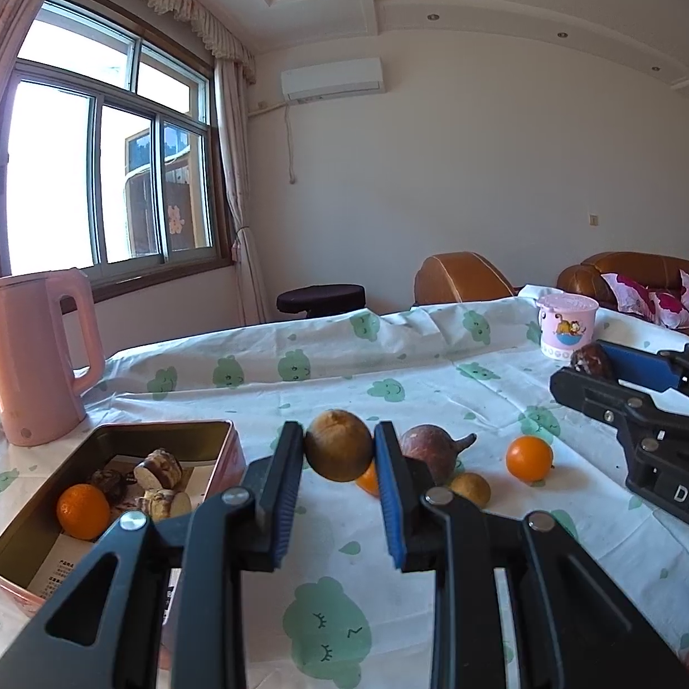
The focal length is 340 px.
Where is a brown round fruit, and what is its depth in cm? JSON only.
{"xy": [336, 441], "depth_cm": 11.0}
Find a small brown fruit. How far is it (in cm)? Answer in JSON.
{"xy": [472, 486], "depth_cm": 20.4}
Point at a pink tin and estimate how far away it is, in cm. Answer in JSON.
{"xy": [565, 315], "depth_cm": 40.2}
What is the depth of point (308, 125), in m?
2.265
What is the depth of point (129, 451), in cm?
27.6
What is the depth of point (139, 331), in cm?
139.5
